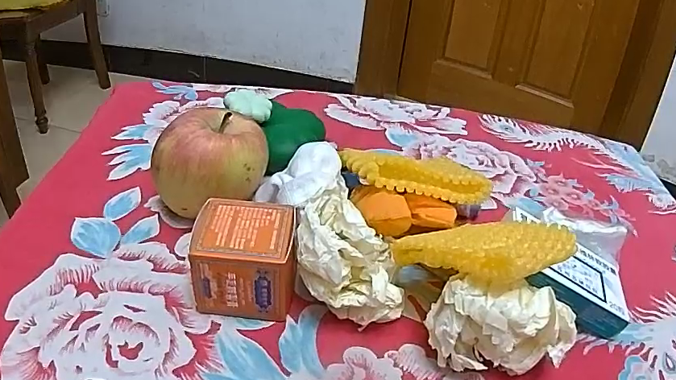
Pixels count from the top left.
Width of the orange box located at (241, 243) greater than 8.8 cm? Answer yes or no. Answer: no
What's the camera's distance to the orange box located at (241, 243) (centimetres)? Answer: Its depth is about 23.6 cm.
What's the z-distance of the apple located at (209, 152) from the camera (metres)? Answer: Estimated at 0.275 m.
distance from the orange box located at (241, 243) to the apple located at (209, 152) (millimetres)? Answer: That's roughly 70 mm.
